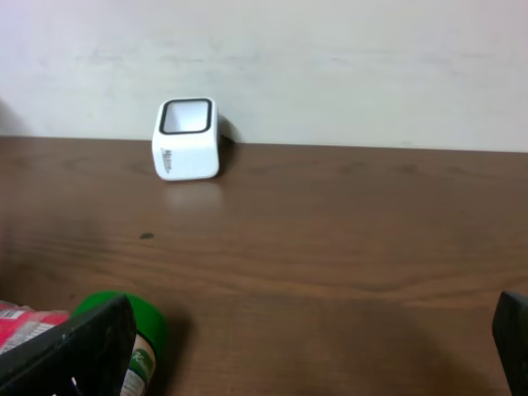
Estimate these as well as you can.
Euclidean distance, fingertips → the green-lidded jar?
~19.3 centimeters
